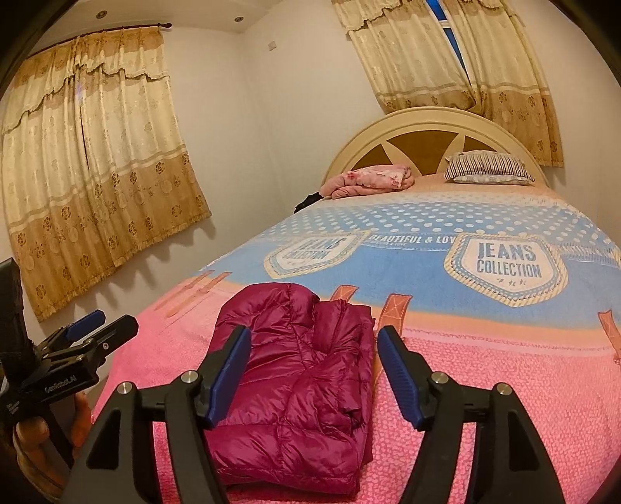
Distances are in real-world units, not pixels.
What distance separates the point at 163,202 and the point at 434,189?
5.790 ft

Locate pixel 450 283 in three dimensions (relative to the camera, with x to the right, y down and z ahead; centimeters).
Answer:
(26.4, 3.3, 40.7)

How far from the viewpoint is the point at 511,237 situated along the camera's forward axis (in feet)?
1.567

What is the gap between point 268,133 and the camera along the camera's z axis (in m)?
2.009

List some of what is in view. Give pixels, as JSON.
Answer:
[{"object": "bed", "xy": [550, 378]}]

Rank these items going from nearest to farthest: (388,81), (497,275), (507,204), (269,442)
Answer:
(269,442) → (497,275) → (507,204) → (388,81)

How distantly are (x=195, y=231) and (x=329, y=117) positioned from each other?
143.1cm

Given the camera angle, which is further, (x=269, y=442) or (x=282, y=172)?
(x=282, y=172)

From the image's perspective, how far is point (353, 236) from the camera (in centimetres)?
74.2

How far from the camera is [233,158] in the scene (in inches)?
79.35

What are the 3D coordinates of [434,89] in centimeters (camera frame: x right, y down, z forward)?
(82.2, -121.3, 114.1)

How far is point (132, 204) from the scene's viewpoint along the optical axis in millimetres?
1245

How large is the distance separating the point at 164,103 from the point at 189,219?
3.336ft

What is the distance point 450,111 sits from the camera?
115.4 centimetres

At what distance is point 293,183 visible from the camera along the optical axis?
2.129m

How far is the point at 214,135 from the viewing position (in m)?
1.794

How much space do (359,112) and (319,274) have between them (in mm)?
1579

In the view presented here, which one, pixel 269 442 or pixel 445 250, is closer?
pixel 269 442
